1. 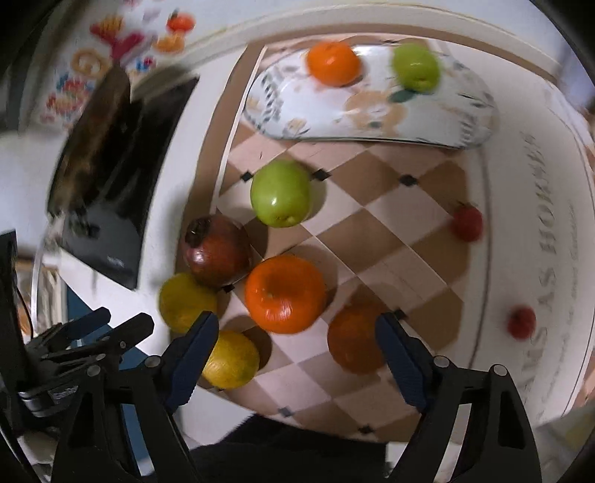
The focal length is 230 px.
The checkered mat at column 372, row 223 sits 0.193 m from the camera.
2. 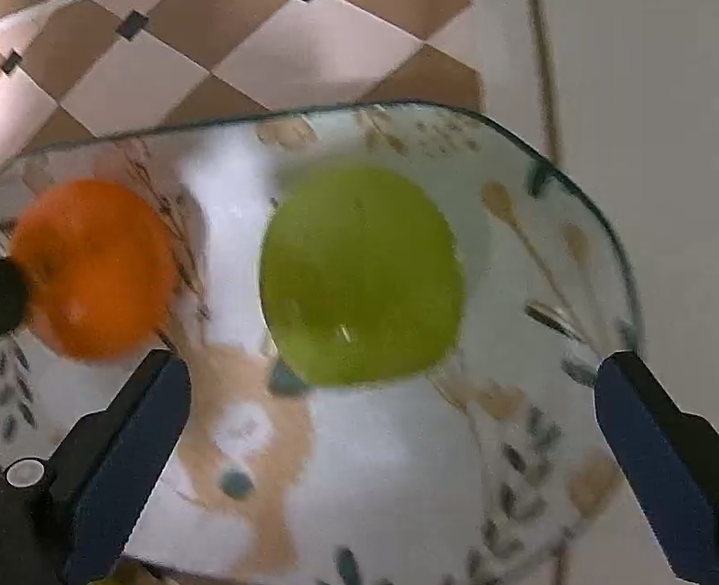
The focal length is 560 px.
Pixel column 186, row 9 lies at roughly 0.201 m from the camera.
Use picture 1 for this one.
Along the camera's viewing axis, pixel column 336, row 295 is 0.195 m out.
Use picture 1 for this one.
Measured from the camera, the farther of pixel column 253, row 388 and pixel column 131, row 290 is pixel column 131, row 290.
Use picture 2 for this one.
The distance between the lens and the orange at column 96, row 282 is 0.157 m.
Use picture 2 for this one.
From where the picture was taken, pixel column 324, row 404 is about 0.187 m away.
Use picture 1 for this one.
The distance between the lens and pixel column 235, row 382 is 0.173 m.
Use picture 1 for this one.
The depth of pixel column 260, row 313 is 0.165 m.
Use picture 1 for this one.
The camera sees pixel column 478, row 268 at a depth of 0.156 m.
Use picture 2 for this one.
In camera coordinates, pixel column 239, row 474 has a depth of 0.196 m.
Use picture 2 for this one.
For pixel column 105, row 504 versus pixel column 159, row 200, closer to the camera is pixel column 105, row 504.
